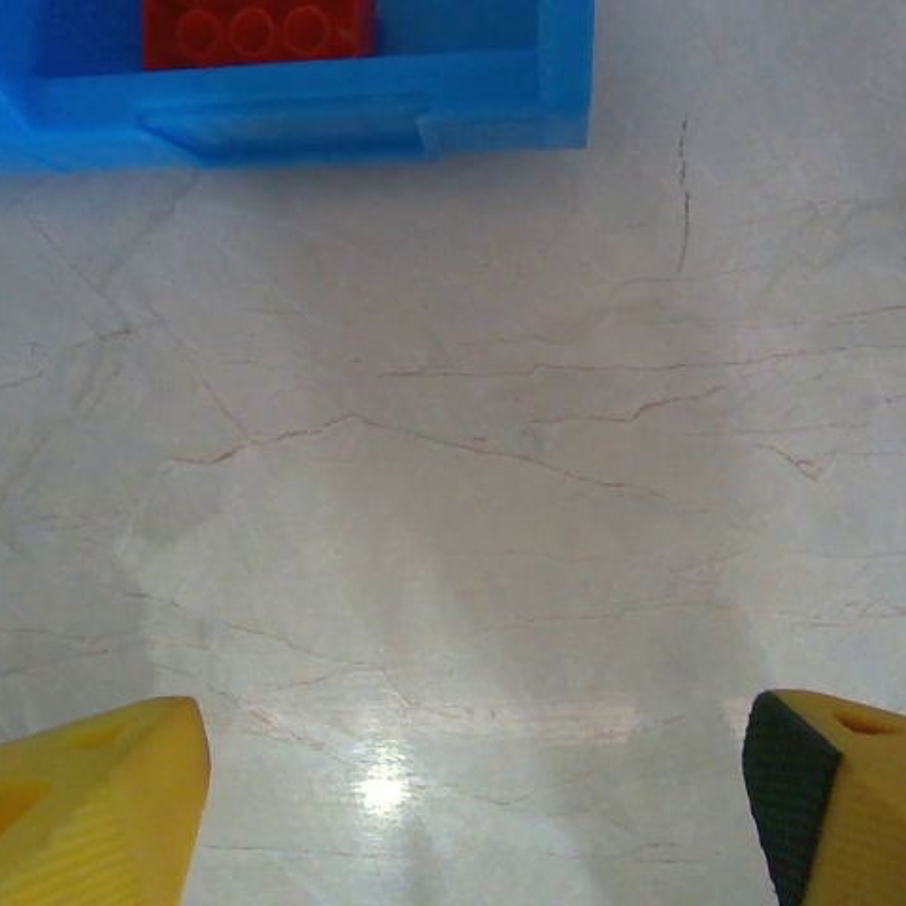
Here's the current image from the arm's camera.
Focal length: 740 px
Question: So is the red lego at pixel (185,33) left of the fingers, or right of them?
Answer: left

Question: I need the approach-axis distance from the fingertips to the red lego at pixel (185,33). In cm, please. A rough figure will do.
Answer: 17 centimetres

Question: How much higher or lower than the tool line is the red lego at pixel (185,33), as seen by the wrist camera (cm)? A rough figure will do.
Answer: 9 centimetres up

